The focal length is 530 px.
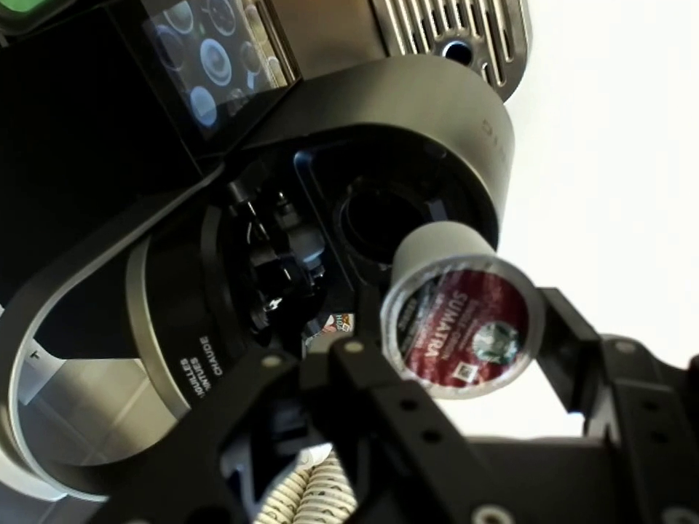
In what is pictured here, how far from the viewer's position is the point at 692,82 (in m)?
0.459

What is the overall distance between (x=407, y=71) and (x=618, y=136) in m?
0.304

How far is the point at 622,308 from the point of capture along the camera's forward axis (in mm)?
631

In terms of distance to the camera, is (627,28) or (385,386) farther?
(627,28)

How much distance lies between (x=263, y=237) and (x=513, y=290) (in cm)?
17.4

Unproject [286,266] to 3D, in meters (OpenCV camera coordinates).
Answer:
(-0.036, 0.003, 0.306)

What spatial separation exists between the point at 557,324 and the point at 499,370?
2.4 cm

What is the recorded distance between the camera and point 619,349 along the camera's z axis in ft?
0.401

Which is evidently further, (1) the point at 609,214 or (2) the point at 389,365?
(1) the point at 609,214

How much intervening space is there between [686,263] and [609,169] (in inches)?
5.71

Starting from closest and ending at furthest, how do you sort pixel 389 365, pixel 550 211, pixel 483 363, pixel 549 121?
pixel 389 365 < pixel 483 363 < pixel 549 121 < pixel 550 211

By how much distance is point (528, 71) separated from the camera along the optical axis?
49.4cm

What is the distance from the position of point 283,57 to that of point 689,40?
346mm

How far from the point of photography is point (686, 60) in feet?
1.476

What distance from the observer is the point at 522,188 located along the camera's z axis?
57.0 cm

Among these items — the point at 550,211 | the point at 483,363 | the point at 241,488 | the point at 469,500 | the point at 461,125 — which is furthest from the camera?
the point at 550,211

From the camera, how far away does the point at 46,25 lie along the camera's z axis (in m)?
0.231

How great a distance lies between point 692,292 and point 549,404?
0.270 m

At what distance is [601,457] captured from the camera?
0.300 ft

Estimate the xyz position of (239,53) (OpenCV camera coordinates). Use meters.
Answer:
(-0.060, -0.113, 0.291)

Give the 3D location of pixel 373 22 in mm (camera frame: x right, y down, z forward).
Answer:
(21, -216, 484)

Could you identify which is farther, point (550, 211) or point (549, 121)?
point (550, 211)

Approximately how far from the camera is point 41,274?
23.6cm
